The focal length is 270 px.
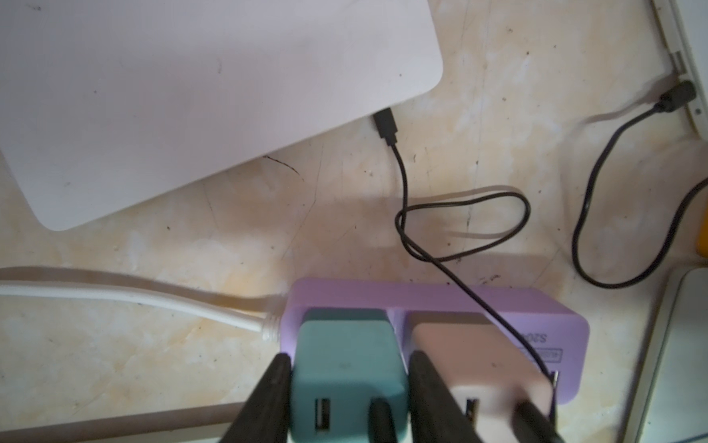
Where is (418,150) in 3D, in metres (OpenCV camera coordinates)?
(0.035, -0.037, 0.149)

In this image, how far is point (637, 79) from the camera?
6.01 inches

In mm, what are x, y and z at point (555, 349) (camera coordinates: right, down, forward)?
(103, 61, 142)

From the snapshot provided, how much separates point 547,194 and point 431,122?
0.080m

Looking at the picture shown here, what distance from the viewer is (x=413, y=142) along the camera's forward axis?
0.148 m

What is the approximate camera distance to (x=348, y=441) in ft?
0.278

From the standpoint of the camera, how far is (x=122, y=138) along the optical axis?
0.402 ft

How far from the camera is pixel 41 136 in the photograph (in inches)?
4.69

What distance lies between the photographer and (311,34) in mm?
121

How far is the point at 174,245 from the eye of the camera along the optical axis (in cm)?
14.7

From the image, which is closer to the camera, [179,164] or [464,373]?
[464,373]

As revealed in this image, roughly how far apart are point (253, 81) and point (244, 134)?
2.3 centimetres

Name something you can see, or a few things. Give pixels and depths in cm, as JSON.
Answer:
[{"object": "pink charger", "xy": [478, 359], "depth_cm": 10.1}, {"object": "purple power strip", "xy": [417, 294], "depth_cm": 14.5}, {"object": "teal laptop charger", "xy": [347, 377], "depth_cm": 8.6}]

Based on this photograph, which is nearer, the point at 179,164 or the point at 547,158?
the point at 179,164

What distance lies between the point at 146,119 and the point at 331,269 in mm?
115

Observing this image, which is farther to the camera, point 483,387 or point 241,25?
point 241,25

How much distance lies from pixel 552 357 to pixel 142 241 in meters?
0.225

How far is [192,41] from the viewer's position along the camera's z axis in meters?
0.118
